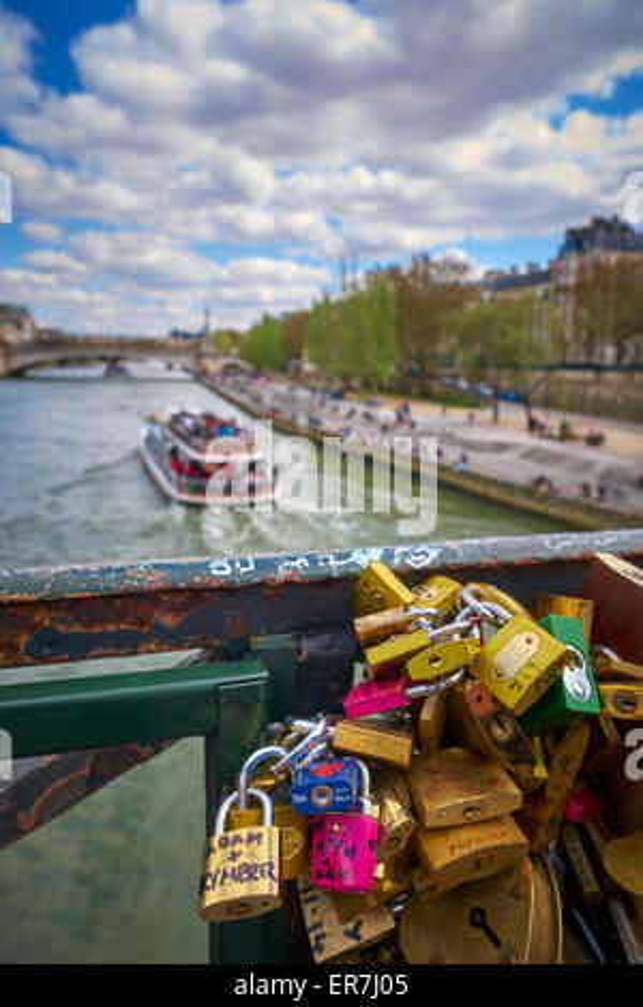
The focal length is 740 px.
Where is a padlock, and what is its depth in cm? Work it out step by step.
Location: (487, 922)
Edge pixels: (399, 937), (560, 909)
Apparent size = √((560 − 399)² + (937 − 909)²) = 163 px
True size ≈ 7.6 cm
Distance = focal length × true size ÷ apparent size = 740 × 7.6 ÷ 163 = 34.5 cm
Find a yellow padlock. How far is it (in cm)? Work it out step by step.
Location: (241, 868)
Edge pixels: (230, 918), (258, 791)
Apparent size = √((258 − 230)² + (918 − 791)²) = 130 px
True size ≈ 5.0 cm
Distance = focal length × true size ÷ apparent size = 740 × 5.0 ÷ 130 = 28.5 cm
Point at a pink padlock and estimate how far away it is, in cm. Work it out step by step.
Location: (346, 847)
Edge pixels: (335, 890), (363, 763)
Apparent size = √((363 − 335)² + (890 − 763)²) = 130 px
True size ≈ 5.5 cm
Distance = focal length × true size ÷ apparent size = 740 × 5.5 ÷ 130 = 31.3 cm
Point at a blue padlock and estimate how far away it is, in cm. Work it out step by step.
Location: (326, 787)
Edge pixels: (290, 798), (361, 776)
Apparent size = √((361 − 290)² + (798 − 776)²) = 74 px
True size ≈ 3.1 cm
Distance = focal length × true size ÷ apparent size = 740 × 3.1 ÷ 74 = 31.0 cm
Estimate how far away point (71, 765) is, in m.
0.378
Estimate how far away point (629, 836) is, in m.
0.387
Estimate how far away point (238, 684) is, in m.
0.356
